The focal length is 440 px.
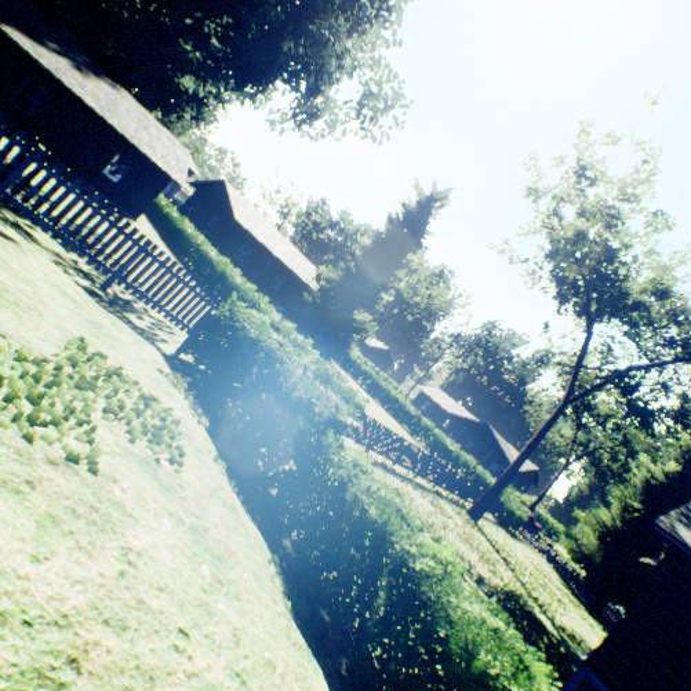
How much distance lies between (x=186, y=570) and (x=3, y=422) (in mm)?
1400

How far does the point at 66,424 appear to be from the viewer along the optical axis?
121 inches

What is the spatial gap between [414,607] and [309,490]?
2.22 m

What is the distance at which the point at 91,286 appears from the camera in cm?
929

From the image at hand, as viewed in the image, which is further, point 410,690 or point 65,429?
point 410,690

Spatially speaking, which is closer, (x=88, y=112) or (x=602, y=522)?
(x=88, y=112)

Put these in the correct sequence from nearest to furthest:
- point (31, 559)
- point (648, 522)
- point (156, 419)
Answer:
point (31, 559) → point (156, 419) → point (648, 522)

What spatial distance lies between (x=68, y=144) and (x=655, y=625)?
30.9m

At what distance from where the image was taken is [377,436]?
734 inches

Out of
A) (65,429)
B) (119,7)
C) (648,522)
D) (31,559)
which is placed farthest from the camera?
(119,7)

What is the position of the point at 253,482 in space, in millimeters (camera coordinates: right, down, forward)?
(-1735, 2531, 8237)

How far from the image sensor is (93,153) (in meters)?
24.1

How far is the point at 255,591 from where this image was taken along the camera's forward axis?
12.1 ft

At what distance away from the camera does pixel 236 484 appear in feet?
23.3

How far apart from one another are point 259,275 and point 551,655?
34641mm

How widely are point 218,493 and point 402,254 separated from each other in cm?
3929

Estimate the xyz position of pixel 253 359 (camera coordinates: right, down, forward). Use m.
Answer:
(-2.01, 0.29, 9.47)

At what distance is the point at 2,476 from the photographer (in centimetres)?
220

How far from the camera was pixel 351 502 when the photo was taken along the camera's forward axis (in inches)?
257

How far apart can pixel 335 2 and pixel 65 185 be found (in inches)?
507

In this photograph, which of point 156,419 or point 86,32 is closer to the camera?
point 156,419

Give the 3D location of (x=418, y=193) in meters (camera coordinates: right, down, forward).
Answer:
(7.05, -14.84, 42.89)

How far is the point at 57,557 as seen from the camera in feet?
6.72
